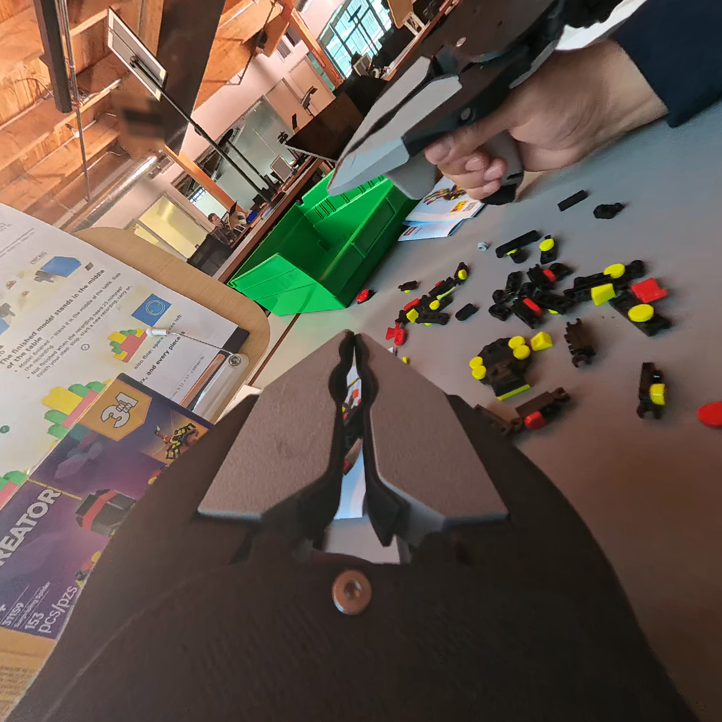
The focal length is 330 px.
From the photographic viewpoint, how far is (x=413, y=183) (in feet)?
0.78

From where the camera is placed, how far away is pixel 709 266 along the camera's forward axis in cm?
14.2

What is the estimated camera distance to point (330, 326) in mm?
400

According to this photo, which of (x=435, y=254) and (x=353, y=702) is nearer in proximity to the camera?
(x=353, y=702)

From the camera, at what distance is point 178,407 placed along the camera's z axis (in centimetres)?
23.6

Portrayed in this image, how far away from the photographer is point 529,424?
0.15 metres

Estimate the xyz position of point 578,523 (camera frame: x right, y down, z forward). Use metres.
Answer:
(0.042, 0.031, 0.063)

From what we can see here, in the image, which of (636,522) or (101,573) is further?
(636,522)

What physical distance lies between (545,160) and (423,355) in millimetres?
166

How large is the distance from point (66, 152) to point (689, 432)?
290.78 inches

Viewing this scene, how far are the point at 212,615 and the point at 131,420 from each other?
0.711 feet

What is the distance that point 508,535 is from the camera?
2.41 inches

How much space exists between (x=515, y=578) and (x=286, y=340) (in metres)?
0.46

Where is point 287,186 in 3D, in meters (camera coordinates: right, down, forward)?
(-0.998, -2.367, 4.404)

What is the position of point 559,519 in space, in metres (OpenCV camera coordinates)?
(0.039, 0.031, 0.064)

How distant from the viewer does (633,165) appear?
21.1 cm

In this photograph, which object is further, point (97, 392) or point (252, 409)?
point (97, 392)

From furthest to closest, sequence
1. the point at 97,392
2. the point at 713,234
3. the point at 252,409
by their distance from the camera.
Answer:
1. the point at 97,392
2. the point at 713,234
3. the point at 252,409

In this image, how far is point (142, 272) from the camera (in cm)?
34.2

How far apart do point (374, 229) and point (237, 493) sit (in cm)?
37.4

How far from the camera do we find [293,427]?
84 millimetres

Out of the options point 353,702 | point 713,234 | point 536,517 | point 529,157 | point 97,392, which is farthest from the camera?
point 97,392

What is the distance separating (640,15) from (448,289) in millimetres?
180
